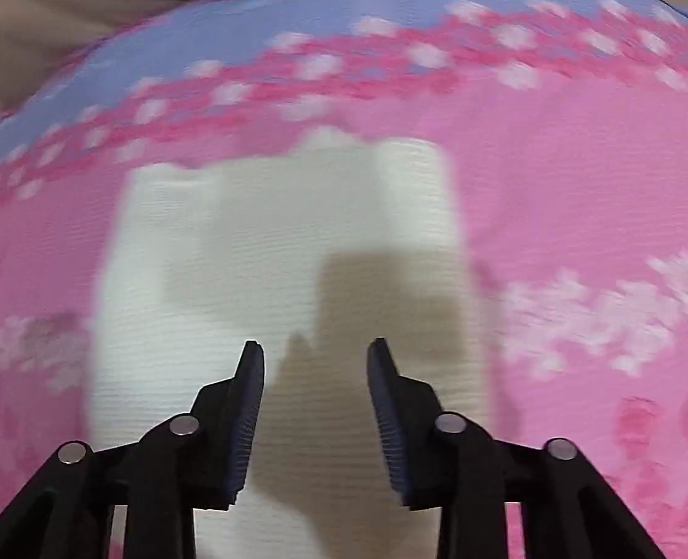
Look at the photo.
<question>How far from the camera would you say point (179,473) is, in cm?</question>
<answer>around 6.5 centimeters</answer>
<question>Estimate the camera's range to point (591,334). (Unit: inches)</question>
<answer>around 7.4 inches</answer>
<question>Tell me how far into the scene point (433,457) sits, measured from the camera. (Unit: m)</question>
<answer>around 0.075 meters</answer>
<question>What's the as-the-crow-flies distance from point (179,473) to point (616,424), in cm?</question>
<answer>around 22.4 centimeters</answer>
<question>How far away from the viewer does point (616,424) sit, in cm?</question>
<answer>around 16.7 centimeters</answer>
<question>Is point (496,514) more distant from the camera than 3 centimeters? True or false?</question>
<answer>true</answer>
